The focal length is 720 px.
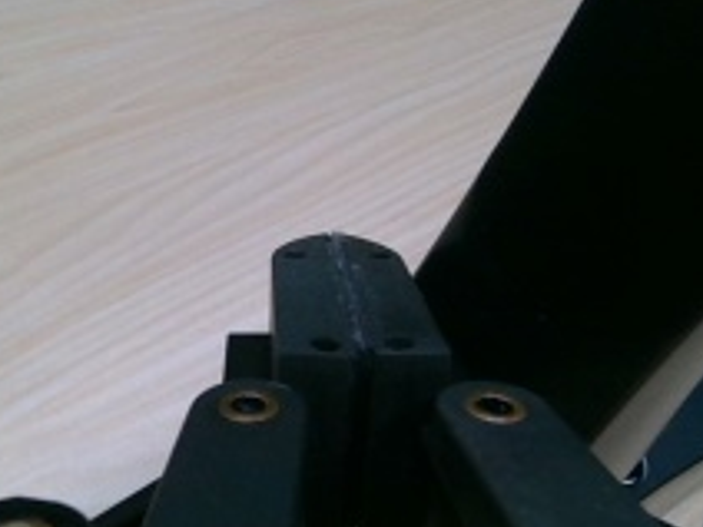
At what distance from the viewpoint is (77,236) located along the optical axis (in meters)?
0.292

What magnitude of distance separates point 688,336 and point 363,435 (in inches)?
1.55

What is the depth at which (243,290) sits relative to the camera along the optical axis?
0.943 feet

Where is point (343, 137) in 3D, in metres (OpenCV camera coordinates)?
(-0.005, -0.062, 0.361)

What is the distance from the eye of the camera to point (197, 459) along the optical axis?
0.067 metres

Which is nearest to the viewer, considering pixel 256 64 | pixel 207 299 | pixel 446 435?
pixel 446 435

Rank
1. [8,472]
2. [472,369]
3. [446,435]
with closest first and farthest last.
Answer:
[446,435] < [472,369] < [8,472]

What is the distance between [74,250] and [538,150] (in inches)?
9.43

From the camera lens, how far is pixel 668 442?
0.253m

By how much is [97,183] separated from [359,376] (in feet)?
0.851

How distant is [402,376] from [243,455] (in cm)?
2.5

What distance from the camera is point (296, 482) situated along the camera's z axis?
0.065 metres

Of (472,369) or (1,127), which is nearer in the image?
(472,369)

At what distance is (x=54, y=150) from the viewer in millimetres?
323

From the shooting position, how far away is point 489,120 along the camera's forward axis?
38.9 centimetres

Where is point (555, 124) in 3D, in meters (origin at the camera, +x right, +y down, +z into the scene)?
(0.024, -0.016, 0.088)

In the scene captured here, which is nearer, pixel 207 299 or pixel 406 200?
pixel 207 299

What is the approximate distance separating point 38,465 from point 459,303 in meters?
0.178

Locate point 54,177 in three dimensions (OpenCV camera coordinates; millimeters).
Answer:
(-134, -39, 313)

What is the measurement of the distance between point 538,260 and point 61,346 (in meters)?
0.211

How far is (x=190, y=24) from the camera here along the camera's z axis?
409mm

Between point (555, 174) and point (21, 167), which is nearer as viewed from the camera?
point (555, 174)

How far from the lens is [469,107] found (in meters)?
0.394
